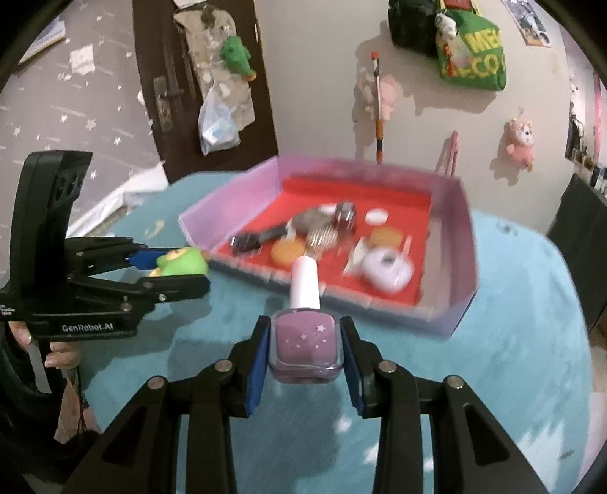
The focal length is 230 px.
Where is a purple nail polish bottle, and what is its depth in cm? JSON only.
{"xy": [306, 352], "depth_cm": 10.1}
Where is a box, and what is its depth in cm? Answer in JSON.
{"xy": [450, 280], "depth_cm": 21.6}
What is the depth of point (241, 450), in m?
0.125
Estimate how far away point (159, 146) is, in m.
0.710
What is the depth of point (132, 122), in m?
0.526
